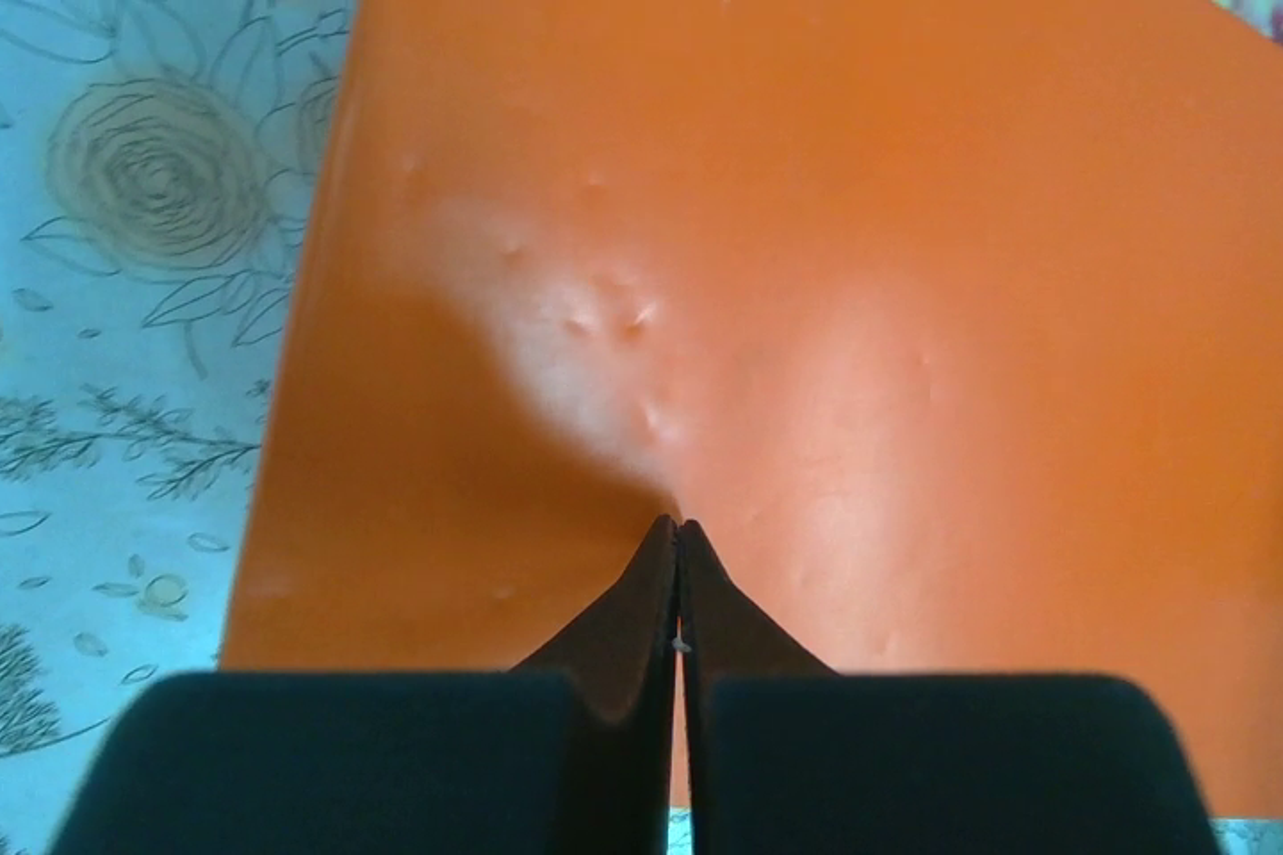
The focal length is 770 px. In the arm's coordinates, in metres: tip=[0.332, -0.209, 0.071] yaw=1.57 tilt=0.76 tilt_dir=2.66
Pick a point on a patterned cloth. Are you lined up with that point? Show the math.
Patterned cloth: pixel (134, 111)
Spot straight below the gripper: (680, 531)
Offset right in the picture ≈ -0.094 m
Offset up in the picture ≈ 0.081 m
Picture right, in the arm's axes = (cos(yaw), sin(yaw)) = (cos(1.57), sin(1.57)) = (0.001, 1.000)
Picture up, in the arm's axes = (-sin(yaw), cos(yaw)) = (-1.000, 0.001)
Move = offset right × picture right + offset up × picture up = -0.094 × (0.001, 1.000) + 0.081 × (-1.000, 0.001) = (-0.081, -0.094) m
Target = tip + move = (0.332, -0.209) + (-0.081, -0.094) = (0.251, -0.303) m
Length of the move = √((-0.081)² + (-0.094)²) = 0.124 m
Lined up (within 0.02 m)? 0.124 ≥ 0.02, so no
